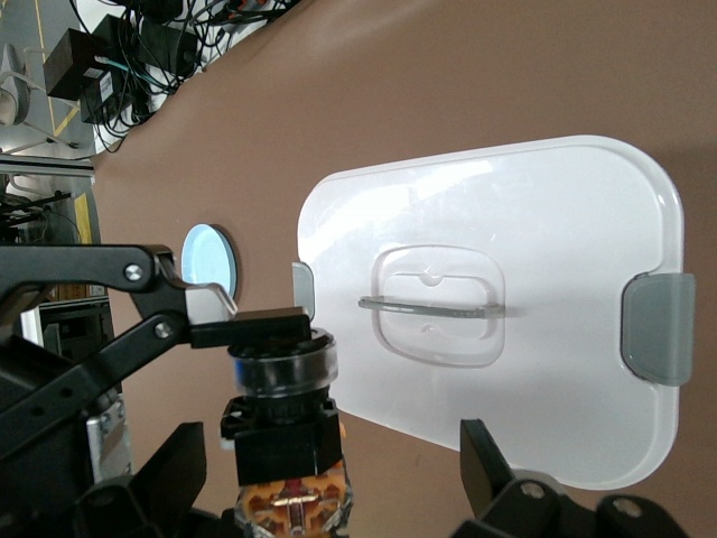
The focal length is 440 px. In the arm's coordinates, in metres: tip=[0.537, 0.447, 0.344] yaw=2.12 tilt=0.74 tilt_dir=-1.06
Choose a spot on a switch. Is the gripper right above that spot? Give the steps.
Switch: at (281, 432)
Spot straight below the gripper: (524, 336)
Offset right in the picture ≈ 0.018 m (measured in the arm's xy plane; from this camera angle, the point appears left of the landing spot)
Offset up in the picture ≈ 0.017 m (measured in the arm's xy plane; from this camera angle, the point appears below the landing spot)
Picture right, in the arm's axes = (cos(yaw), sin(yaw)) = (cos(2.12), sin(2.12)) = (-0.522, 0.853)
Picture up, in the arm's axes = (-sin(yaw), cos(yaw)) = (-0.853, -0.522)
Move = offset right × picture right + offset up × picture up = 0.018 × (-0.522, 0.853) + 0.017 × (-0.853, -0.522) = (-0.024, 0.006) m
Goal = tip + move = (0.537, 0.447) + (-0.024, 0.006) = (0.513, 0.453) m
Distance to move = √((-0.024)² + 0.006²) = 0.025 m
Lined up (within 0.02 m)? 0.025 ≥ 0.02, so no
